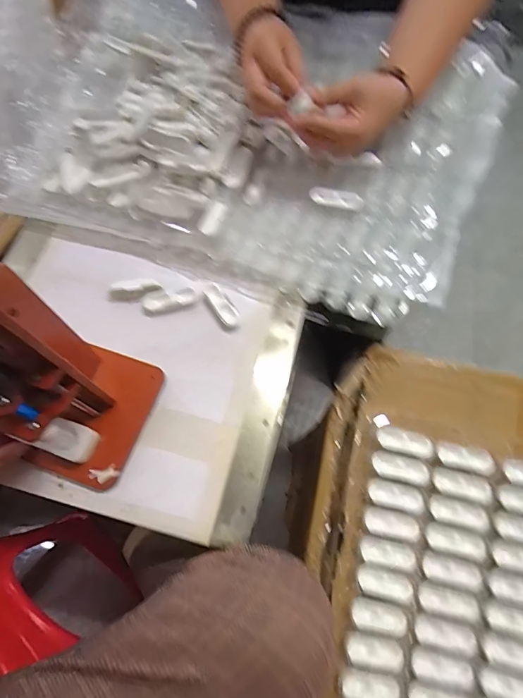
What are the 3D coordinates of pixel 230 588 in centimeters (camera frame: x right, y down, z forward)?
(-2.6, 19.7, 32.7)

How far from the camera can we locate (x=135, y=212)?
0.506 m

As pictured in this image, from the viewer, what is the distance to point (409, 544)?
1.448 feet

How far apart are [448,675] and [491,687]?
0.136ft

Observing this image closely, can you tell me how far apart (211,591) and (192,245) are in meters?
0.382

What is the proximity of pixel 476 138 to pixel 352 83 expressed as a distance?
0.181 meters

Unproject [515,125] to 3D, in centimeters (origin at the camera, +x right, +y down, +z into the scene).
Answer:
(73.5, -64.7, 114.8)

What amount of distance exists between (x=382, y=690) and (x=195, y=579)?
0.236 m

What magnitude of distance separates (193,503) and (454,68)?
64.7cm

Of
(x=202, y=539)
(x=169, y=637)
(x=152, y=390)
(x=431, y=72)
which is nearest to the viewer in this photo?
(x=169, y=637)

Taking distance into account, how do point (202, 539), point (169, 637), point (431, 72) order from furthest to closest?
point (431, 72), point (202, 539), point (169, 637)

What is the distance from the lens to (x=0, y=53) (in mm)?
686

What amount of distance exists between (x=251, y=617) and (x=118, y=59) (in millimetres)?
704

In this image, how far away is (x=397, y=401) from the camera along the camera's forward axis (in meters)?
0.490

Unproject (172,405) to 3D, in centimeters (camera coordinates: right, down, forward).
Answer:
(-10.2, 6.5, 45.5)

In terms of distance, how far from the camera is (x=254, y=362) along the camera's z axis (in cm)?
46.4

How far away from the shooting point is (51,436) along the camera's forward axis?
36.0 centimetres

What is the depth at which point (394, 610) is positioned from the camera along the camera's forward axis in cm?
42.7

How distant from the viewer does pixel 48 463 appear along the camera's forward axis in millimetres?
417

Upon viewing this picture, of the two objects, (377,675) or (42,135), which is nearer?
(377,675)

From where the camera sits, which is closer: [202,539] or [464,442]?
[202,539]

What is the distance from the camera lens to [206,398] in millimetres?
457
